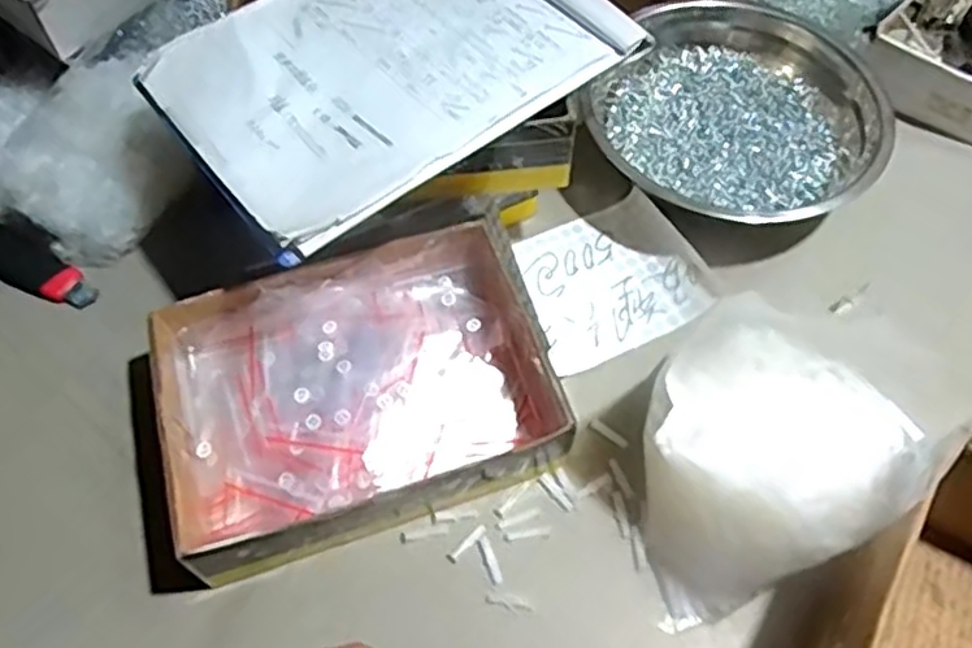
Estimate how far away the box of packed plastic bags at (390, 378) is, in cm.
55.0
